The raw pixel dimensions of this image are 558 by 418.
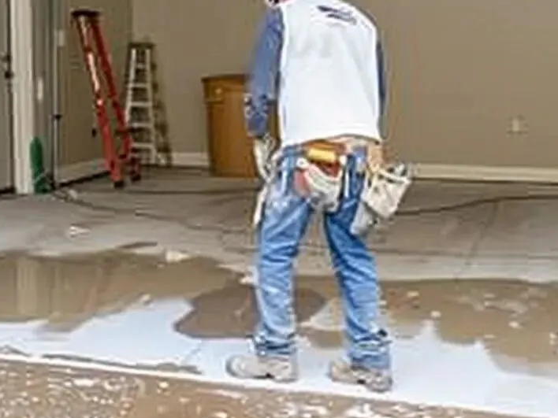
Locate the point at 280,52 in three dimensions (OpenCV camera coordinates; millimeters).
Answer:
(4, -500, 3473)

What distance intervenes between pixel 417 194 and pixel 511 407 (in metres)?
4.84

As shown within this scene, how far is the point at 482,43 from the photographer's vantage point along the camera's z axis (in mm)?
8981

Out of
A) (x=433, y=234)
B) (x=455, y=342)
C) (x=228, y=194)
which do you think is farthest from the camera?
(x=228, y=194)

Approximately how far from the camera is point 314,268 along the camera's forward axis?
5591mm

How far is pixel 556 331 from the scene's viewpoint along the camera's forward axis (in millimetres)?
4425

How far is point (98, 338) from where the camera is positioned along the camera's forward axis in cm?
424

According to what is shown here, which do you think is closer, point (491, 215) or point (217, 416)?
point (217, 416)

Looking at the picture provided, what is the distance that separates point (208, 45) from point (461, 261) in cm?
460

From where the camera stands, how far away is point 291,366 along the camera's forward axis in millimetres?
3724

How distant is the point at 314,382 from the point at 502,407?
627 millimetres

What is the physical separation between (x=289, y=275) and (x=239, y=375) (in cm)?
39

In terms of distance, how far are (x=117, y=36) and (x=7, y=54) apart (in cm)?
175

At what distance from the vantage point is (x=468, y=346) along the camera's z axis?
418cm

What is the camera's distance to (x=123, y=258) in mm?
5784

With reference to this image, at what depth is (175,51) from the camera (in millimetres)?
9846

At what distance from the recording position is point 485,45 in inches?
353

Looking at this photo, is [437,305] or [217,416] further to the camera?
[437,305]

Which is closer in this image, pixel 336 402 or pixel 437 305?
pixel 336 402

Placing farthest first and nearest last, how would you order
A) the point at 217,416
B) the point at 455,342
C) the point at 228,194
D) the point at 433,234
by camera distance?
the point at 228,194 → the point at 433,234 → the point at 455,342 → the point at 217,416

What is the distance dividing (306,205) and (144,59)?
21.4ft

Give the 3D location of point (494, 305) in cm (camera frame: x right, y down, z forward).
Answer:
(94, 42, 482)

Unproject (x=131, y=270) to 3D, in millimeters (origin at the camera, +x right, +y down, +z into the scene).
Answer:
(-746, 310, 5498)
